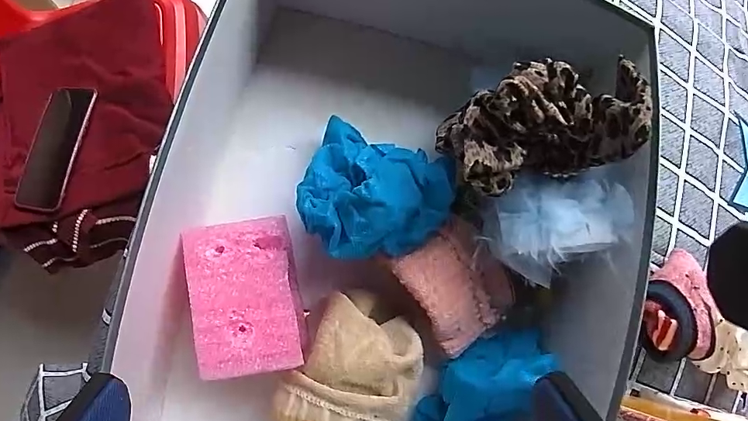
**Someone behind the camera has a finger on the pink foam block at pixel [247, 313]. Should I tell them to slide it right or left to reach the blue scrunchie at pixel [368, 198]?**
Right

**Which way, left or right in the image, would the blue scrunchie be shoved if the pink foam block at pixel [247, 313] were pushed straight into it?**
Right

